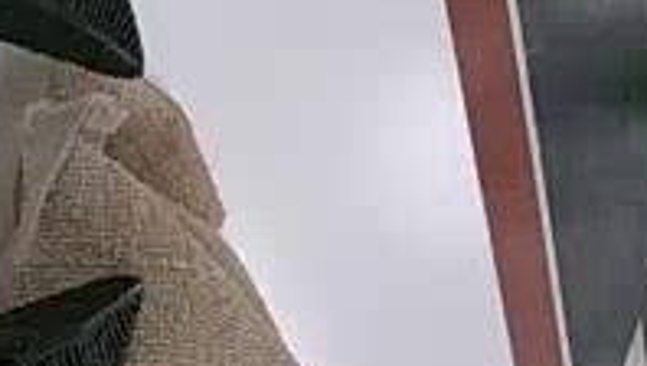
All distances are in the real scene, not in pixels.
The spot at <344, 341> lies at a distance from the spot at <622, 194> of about 4.4 metres.
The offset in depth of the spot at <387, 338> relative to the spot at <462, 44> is -2.0 metres.
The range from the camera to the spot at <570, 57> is 3.5 metres.
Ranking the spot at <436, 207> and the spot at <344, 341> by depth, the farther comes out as the spot at <436, 207>.
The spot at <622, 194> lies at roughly 4.4 metres from the camera.
